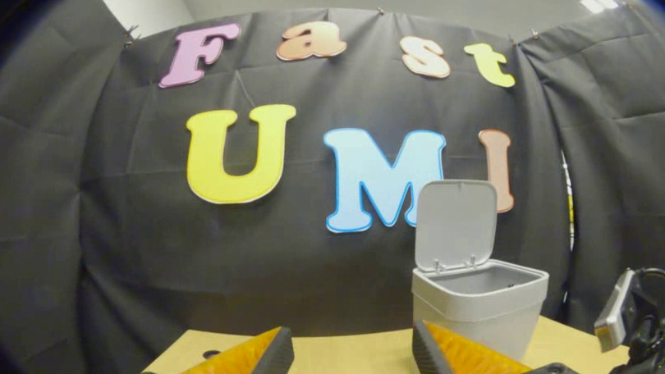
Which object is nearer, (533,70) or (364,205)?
(364,205)

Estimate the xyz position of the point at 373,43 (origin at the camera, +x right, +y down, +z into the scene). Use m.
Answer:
(0.140, -0.613, 0.833)

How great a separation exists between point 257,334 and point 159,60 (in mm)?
1170

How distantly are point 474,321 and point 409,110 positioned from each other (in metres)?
0.719

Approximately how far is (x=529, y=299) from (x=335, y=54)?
37.57 inches

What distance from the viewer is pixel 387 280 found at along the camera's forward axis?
73.6 centimetres

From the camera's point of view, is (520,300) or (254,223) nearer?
(520,300)

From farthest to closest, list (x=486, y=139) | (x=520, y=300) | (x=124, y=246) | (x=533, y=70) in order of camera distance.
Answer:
(x=533, y=70) > (x=486, y=139) > (x=124, y=246) > (x=520, y=300)

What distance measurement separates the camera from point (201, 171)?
703 mm

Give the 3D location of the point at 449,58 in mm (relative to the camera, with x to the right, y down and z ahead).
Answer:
(445, -597, 856)

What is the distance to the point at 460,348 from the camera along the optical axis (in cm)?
9.0

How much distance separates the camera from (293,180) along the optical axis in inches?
29.06

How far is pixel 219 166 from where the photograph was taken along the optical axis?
71.4 centimetres

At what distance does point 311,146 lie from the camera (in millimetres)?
758

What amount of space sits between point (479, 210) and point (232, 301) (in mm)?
732

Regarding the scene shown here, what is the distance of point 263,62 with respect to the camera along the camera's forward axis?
774mm

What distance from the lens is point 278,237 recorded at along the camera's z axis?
0.713m

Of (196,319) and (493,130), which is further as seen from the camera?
(493,130)

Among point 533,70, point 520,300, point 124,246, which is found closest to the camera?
point 520,300

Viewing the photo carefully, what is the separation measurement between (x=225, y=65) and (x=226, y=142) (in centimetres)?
32.5

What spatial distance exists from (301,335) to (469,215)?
62.8 centimetres

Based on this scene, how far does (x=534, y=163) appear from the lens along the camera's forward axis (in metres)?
0.850

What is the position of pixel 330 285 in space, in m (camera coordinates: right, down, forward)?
(-0.009, 0.322, 0.714)
